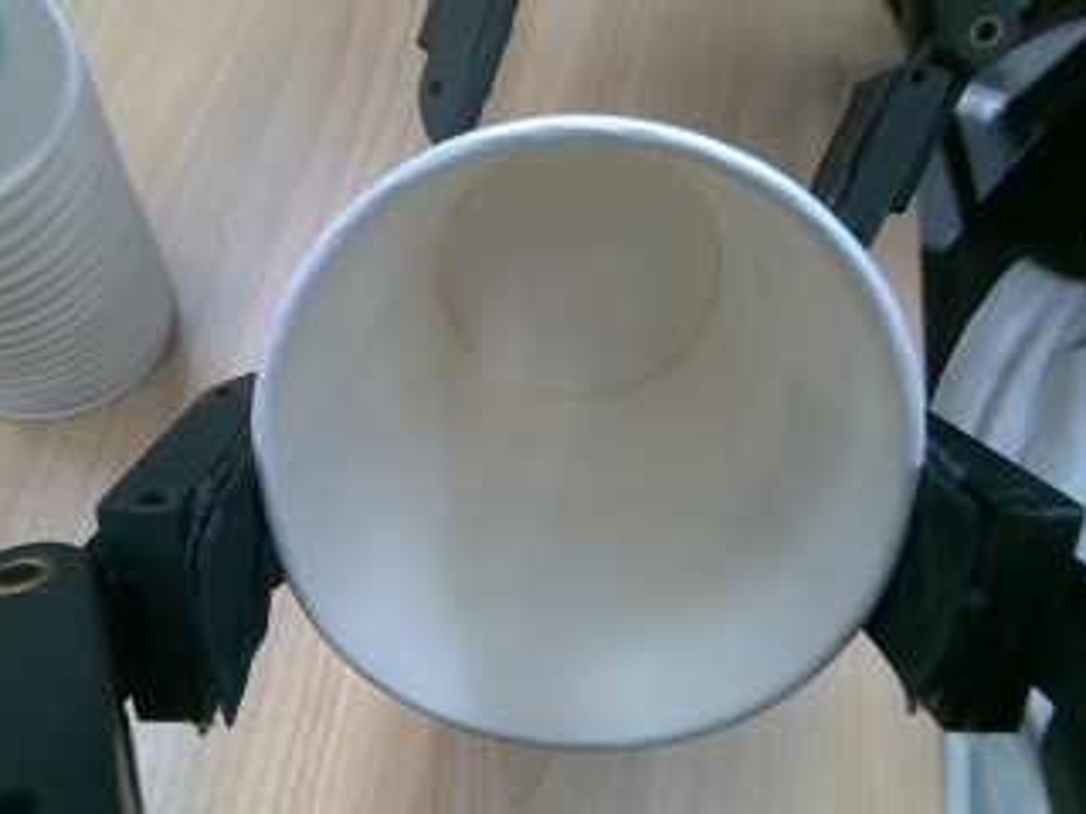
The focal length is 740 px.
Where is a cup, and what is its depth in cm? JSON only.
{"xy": [582, 425], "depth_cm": 15.0}
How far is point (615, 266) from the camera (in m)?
0.139
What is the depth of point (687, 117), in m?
0.299
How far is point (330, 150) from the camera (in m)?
0.265
